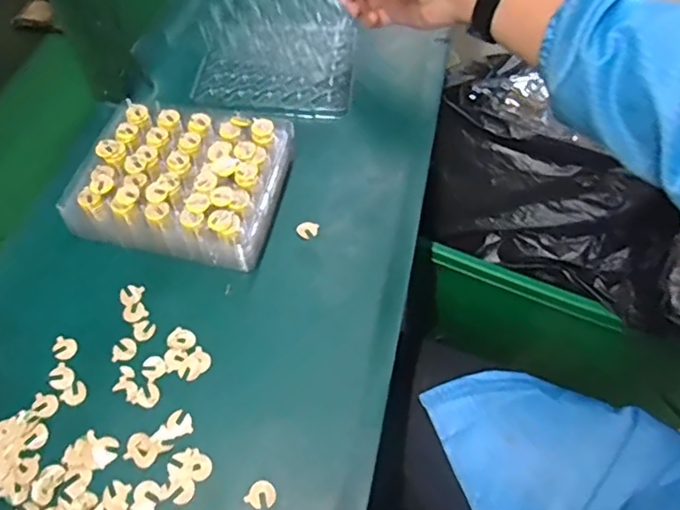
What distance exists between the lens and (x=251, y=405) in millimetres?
423

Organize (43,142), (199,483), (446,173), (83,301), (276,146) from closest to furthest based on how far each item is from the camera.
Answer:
(199,483), (83,301), (276,146), (43,142), (446,173)

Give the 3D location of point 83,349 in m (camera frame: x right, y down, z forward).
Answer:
(-0.202, 0.074, 0.438)

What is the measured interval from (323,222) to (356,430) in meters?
0.183

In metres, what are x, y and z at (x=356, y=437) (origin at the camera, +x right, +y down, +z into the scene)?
(0.010, 0.125, 0.410)

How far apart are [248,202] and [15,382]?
0.227 metres

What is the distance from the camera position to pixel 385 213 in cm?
51.9

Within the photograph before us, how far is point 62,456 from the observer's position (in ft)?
1.294

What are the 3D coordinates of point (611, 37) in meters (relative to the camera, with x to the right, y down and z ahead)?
(0.185, -0.151, 0.410)

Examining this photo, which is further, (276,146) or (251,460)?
(276,146)

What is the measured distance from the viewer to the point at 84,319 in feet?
1.480

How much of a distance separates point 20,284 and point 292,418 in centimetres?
25.9

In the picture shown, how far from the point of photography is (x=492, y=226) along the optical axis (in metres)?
0.670

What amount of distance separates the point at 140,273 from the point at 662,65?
40.8 centimetres

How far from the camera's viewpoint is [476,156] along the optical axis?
637mm

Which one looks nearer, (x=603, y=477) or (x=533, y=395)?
(x=603, y=477)

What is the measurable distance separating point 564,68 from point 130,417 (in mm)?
405

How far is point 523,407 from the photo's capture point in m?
0.559

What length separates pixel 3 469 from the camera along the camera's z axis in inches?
15.18

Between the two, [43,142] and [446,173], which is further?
[446,173]

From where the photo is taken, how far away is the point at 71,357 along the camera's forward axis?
434 mm

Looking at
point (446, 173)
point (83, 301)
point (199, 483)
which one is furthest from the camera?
point (446, 173)

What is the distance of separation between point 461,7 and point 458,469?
41.1cm
